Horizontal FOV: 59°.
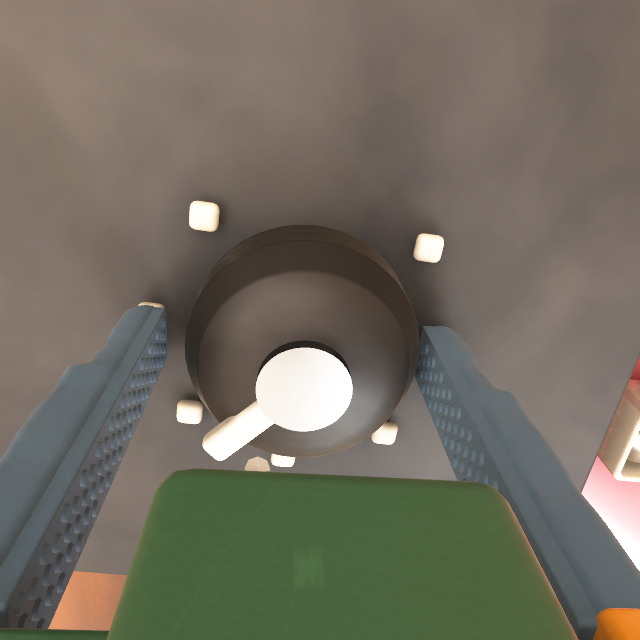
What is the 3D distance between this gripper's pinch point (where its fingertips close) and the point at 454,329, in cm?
5.0

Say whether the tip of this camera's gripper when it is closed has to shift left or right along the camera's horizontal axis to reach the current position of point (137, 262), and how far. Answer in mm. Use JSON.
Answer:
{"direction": "left", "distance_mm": 45}

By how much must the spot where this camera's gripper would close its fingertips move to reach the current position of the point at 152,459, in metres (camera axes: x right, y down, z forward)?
(-0.049, 0.041, 0.022)

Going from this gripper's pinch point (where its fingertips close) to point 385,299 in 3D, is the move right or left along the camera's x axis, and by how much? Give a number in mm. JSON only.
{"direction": "right", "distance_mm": 24}

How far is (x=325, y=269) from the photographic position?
139 millimetres

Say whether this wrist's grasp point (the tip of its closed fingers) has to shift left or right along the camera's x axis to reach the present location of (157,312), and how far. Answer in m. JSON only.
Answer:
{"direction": "left", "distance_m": 0.038}

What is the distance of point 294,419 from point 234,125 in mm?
78

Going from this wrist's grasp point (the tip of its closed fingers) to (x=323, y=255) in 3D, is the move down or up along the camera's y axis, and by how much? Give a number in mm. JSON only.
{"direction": "up", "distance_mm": 23}

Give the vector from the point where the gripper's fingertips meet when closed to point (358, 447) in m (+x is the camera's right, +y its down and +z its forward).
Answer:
(0.021, 0.037, 0.023)

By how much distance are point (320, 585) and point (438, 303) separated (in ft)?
0.457

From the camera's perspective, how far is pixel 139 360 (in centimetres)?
13.3

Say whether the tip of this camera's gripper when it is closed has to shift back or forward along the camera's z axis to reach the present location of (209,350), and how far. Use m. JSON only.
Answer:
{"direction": "back", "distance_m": 0.025}

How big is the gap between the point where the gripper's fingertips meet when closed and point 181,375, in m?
0.039

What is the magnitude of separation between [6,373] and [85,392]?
0.253 ft

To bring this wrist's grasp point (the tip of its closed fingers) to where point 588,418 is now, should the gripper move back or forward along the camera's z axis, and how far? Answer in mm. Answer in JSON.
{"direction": "forward", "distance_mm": 22}

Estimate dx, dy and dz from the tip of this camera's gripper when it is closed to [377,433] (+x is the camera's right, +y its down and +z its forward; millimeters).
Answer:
(26, 30, 15)

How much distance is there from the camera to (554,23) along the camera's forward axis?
142 millimetres

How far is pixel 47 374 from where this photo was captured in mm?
175

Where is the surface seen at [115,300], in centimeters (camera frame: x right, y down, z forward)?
(-6.0, -0.6, 16.7)

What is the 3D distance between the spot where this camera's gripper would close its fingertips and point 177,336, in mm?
36
